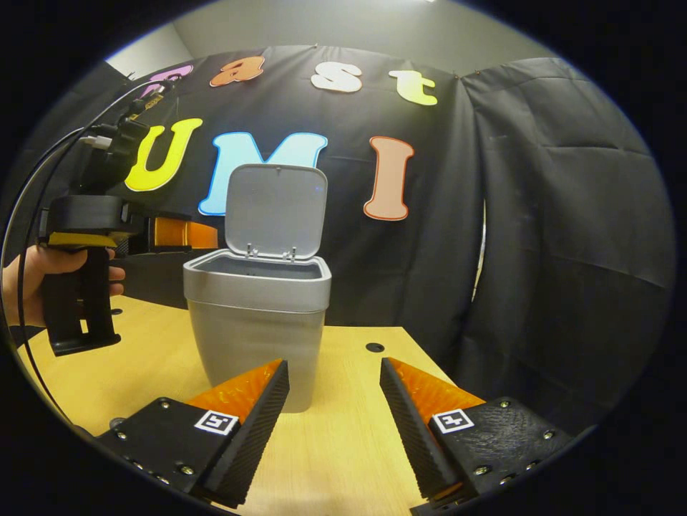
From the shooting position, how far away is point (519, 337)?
508 mm

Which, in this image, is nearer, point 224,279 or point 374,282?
point 224,279

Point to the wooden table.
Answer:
[339, 444]

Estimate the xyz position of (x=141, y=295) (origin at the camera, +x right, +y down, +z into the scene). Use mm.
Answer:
(-721, 146, 564)

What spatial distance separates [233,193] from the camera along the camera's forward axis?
1.217 ft

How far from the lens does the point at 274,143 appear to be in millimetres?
558

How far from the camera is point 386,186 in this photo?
646mm

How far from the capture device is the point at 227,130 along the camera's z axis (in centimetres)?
52.7

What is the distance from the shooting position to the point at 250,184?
37.4 cm

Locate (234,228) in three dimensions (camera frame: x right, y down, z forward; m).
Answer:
(-0.205, -0.063, 0.393)

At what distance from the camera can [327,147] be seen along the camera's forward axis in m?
0.588

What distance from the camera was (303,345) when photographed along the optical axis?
28.1 cm

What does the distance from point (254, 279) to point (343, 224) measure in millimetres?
423

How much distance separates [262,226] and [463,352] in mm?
785

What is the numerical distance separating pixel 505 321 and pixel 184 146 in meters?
1.184

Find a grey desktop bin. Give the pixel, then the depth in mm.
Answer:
(257, 322), 262 mm

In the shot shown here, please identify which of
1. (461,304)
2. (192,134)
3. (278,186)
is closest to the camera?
(278,186)

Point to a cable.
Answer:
(33, 216)

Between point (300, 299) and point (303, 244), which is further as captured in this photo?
point (303, 244)

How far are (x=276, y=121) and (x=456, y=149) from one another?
2.026 ft
